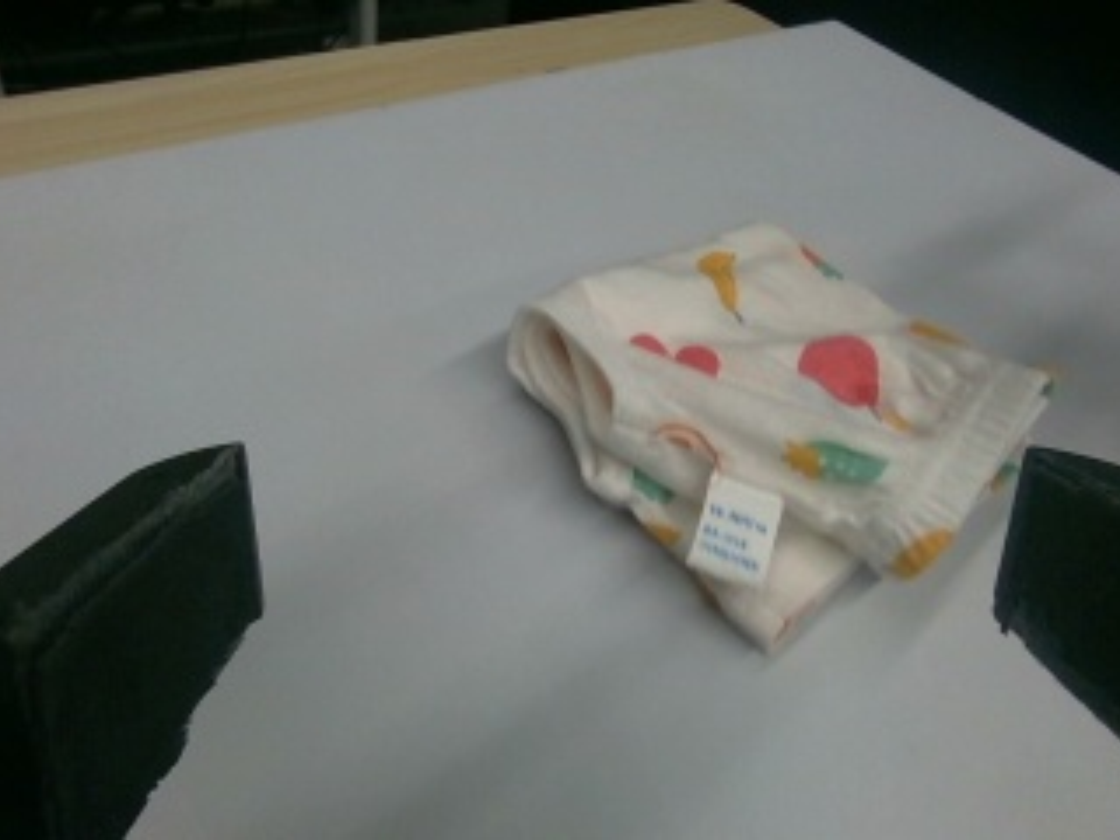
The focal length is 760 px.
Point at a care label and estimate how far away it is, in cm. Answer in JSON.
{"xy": [729, 526], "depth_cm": 19.9}
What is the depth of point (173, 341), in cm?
23.9
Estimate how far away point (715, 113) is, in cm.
42.3
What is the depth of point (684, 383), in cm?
22.7
